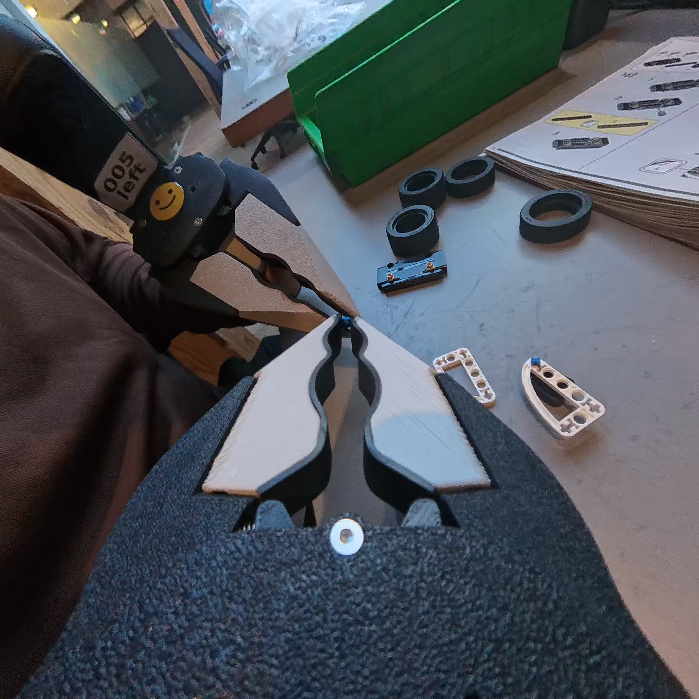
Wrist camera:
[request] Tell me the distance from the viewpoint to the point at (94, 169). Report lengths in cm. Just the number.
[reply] 15.0
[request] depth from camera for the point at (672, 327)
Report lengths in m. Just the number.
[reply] 0.151
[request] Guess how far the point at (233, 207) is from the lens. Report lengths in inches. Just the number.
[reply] 7.0
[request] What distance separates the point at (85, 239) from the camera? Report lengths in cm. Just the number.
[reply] 32.9
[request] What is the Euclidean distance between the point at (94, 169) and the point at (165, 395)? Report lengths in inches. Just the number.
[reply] 6.8
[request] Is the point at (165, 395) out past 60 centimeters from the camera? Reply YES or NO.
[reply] NO.
